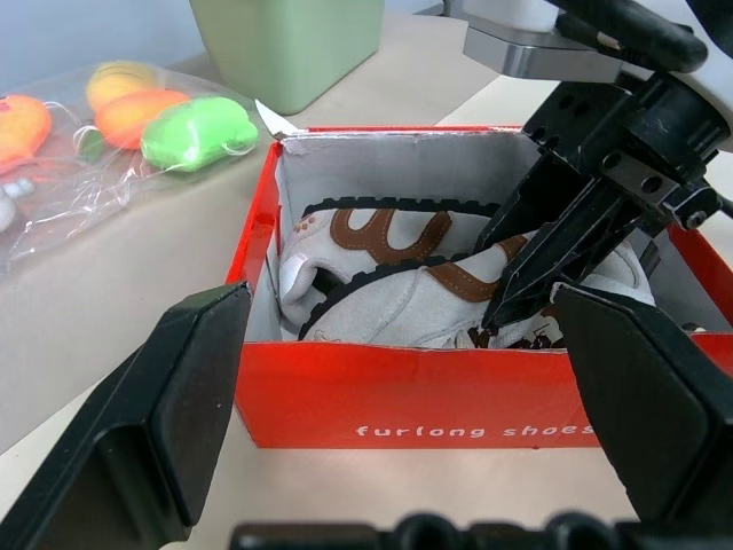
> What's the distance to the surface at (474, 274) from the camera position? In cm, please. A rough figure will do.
Roughly 18 cm.
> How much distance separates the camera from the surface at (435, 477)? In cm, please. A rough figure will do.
Roughly 20 cm.
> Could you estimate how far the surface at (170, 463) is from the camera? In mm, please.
Roughly 62 mm.
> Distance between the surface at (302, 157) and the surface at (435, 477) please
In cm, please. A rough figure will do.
Roughly 18 cm.
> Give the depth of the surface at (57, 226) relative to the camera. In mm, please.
Roughly 320 mm.
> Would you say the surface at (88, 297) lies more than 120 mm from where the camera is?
Yes.
